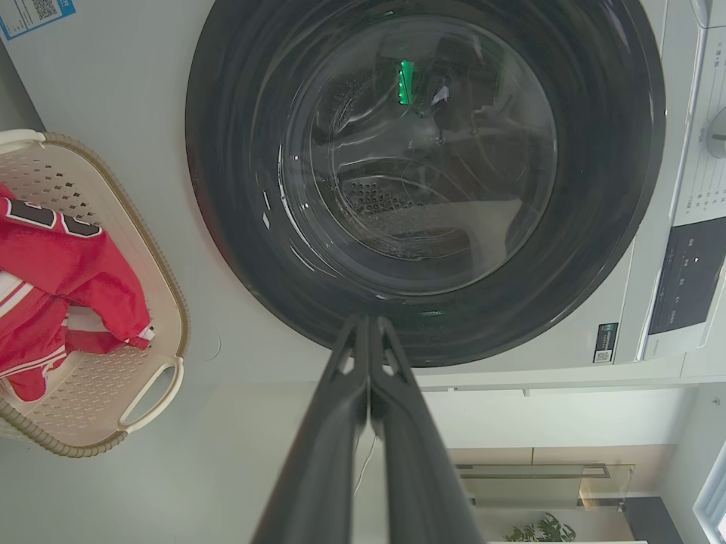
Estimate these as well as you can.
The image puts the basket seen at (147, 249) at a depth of 16.5 inches.
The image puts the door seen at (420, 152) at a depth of 16.8 inches.
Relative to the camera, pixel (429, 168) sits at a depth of 17.0 inches.
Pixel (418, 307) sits 17.9 inches from the camera.
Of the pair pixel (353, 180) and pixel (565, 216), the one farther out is pixel (353, 180).
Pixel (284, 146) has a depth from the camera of 16.7 inches.
